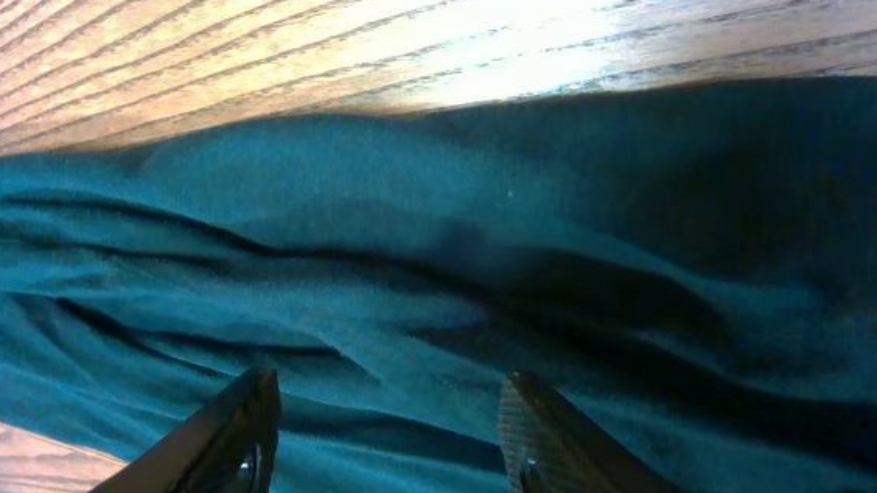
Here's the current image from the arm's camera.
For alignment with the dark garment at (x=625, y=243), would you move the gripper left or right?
Right.

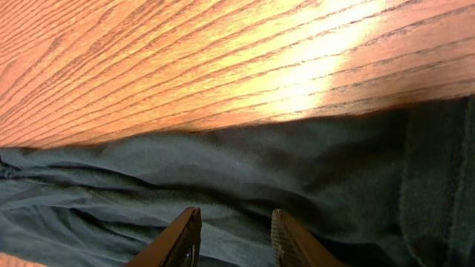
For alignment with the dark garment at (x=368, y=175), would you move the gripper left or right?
Right.

